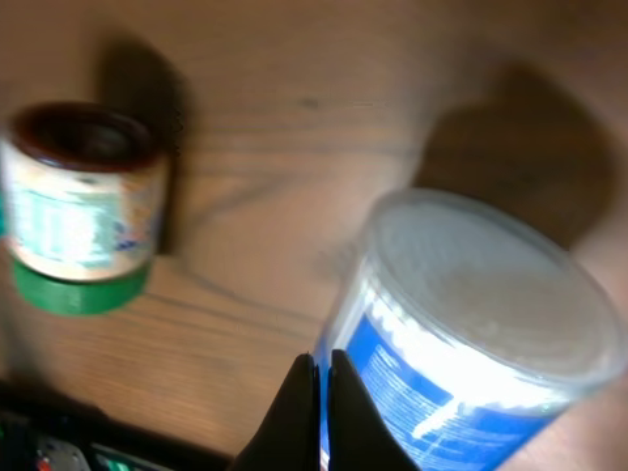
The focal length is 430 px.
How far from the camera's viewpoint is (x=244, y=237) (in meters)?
0.215

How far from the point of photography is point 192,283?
9.65 inches

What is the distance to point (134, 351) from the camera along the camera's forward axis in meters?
0.300

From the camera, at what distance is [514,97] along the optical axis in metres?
0.140

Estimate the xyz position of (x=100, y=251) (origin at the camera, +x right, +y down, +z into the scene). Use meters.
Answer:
(-0.091, 0.007, 0.180)

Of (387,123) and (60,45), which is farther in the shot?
(60,45)

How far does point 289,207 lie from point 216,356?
121mm

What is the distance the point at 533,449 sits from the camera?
191mm

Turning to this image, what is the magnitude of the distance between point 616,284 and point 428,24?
0.370ft

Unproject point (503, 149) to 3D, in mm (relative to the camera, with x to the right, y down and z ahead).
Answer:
(66, -30, 148)

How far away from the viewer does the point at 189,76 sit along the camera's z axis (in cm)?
19.1

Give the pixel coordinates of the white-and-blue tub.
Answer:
(488,340)

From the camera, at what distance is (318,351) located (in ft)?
0.720

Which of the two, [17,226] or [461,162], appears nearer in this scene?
[461,162]

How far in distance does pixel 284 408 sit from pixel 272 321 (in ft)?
0.538

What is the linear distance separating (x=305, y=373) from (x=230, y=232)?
0.478 feet

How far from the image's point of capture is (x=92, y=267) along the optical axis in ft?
0.603

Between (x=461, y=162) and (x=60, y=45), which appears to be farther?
(x=60, y=45)
